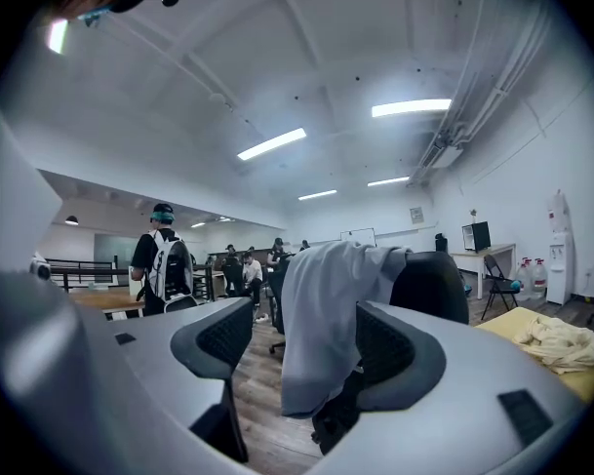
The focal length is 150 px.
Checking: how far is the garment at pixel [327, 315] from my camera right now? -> 0.14m
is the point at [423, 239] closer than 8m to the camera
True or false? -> True
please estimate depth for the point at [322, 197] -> 5.50m
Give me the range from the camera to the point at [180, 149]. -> 2.62m
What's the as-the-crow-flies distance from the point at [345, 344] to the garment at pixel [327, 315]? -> 0.04m
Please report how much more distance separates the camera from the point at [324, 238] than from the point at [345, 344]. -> 5.16m
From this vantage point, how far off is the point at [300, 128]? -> 1.87m
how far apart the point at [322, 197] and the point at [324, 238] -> 1.60m
